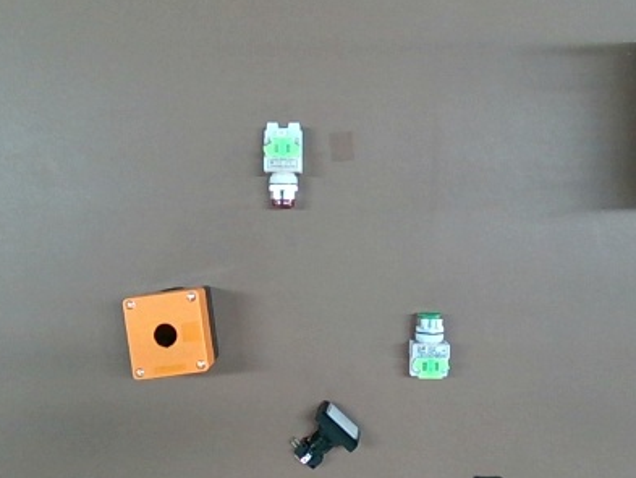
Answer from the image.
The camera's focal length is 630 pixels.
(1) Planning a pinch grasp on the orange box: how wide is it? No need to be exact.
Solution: 79 millimeters
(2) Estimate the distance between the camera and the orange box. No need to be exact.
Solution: 591 millimeters
